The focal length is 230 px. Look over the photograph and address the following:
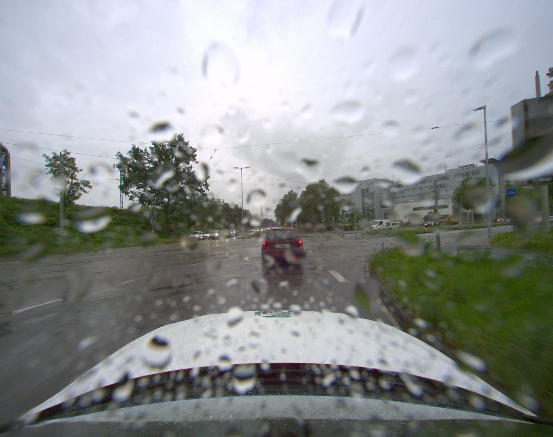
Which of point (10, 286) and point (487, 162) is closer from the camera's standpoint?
point (10, 286)

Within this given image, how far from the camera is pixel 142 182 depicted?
132 feet

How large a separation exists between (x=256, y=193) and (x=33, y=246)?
23.8 meters

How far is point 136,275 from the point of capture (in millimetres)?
7636

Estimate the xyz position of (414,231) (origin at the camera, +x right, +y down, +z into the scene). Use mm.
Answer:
(16764, 1607, 28186)

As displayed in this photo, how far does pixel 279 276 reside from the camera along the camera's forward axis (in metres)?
8.06

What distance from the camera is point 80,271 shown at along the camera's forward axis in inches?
352

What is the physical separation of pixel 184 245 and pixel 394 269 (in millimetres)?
20788

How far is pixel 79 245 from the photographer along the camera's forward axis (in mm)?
22049

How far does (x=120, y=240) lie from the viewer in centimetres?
2846

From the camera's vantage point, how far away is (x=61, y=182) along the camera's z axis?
2887cm

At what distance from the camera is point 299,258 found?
27.1 feet

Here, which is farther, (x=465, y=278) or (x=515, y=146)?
(x=515, y=146)

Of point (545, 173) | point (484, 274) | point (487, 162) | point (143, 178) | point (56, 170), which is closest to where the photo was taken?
point (484, 274)

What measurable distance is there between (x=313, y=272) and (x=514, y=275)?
4738 mm

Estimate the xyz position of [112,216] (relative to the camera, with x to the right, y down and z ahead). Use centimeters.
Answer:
(-2943, -38, 4037)

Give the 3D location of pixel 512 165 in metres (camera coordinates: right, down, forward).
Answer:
(8.34, -1.82, 8.37)

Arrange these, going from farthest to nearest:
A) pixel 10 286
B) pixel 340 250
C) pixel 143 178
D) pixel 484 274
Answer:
pixel 143 178, pixel 340 250, pixel 10 286, pixel 484 274

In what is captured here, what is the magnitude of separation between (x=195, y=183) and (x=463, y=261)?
160 ft

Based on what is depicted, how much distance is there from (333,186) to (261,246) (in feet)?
210

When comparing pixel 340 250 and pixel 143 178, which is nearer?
pixel 340 250

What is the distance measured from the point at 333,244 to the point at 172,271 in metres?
11.5

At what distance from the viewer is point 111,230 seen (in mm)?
33654
